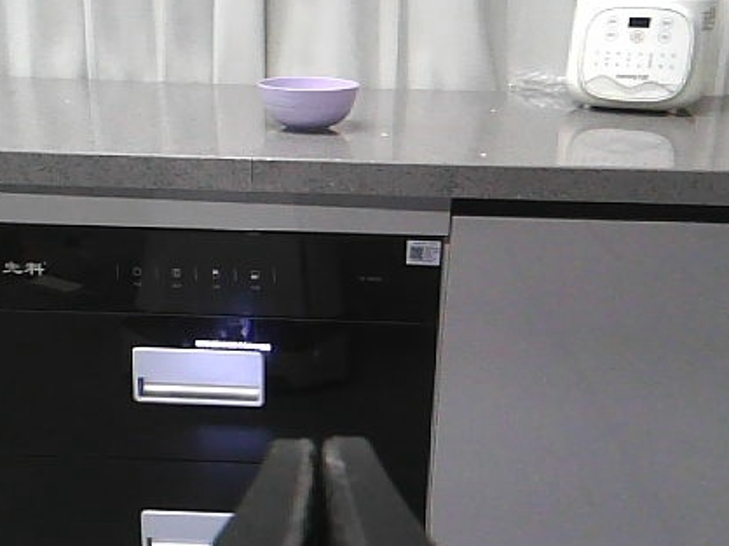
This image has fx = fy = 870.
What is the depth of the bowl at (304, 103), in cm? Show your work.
Actual size ≈ 11.2 cm
Opposite edges: (264, 103), (353, 103)
Apparent size = 353 − 264 = 89 px
Distance from the camera = focal length × actual size / apparent size = 870 × 11.2 / 89 = 109.5 cm
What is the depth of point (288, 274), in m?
1.024
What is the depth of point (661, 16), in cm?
122.6
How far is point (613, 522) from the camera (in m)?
1.114
